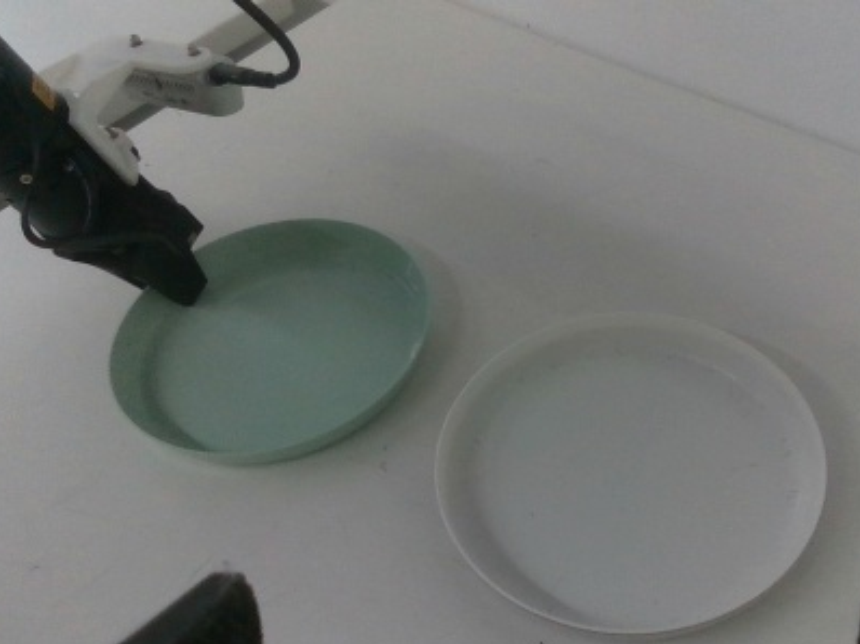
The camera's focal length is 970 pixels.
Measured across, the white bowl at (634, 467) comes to 18.8cm.
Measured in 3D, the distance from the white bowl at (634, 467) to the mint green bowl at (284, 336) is 22.9cm.
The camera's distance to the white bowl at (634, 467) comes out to 48.9cm.
